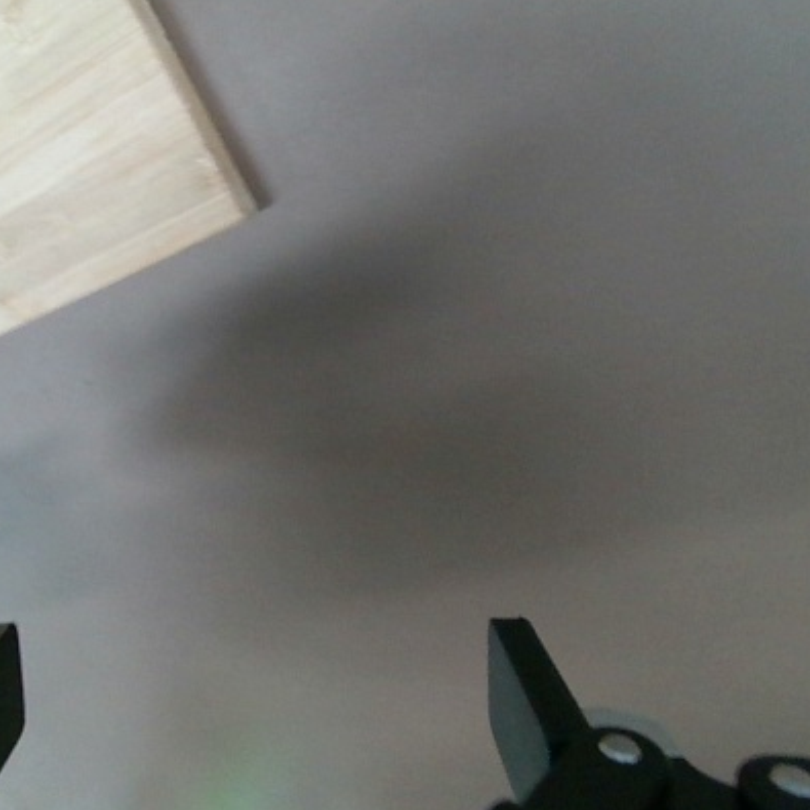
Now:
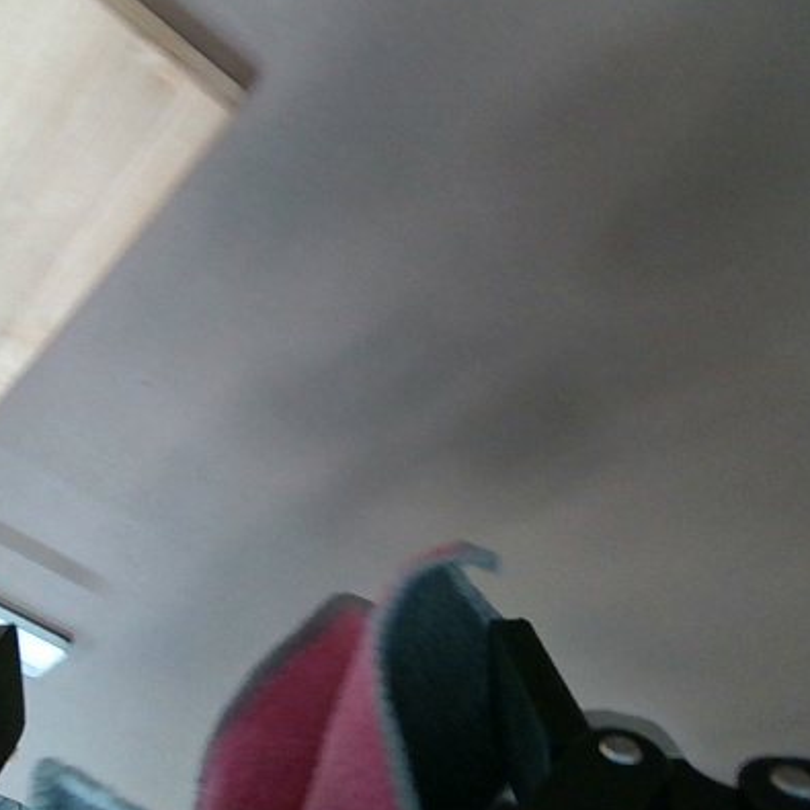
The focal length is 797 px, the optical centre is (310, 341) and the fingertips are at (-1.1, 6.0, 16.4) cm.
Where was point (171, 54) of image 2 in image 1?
[223, 171]
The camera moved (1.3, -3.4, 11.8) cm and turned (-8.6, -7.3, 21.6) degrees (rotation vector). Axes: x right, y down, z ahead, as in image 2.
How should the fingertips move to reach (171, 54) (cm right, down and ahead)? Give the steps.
Match in image 1: (223, 171)
Lens distortion: small
With the camera's turn undone = (223, 171) rotated by (8.6, 7.3, -21.6) degrees = (240, 73)
Disparity in x = 240 - 171 = 69 px
Pixels from centre = 240 - 310 = -70 px
Depth = (focal length × move right - pixels from centre × move ahead) / disparity = (797 × 1.3 - (-70) × 11.8) / 69 = (1036.1 - (-826)) / 69 = 1862.1 / 69 = 27.0 cm
Right of the camera = (x - centre x) × depth / focal length = (171 - 310) × 27.0 / 797 = -4.7 cm
Down from the camera = (y - centre y) × depth / focal length = (54 - 341) × 27.0 / 797 = -9.7 cm
From the fingertips = (right, down, depth) - fingertips = (-4.7, -9.7, 27.0) - (-1.1, 6.0, 16.4) = (-3.6, -15.7, 10.6) cm
Is that point where the fingertips would close? no
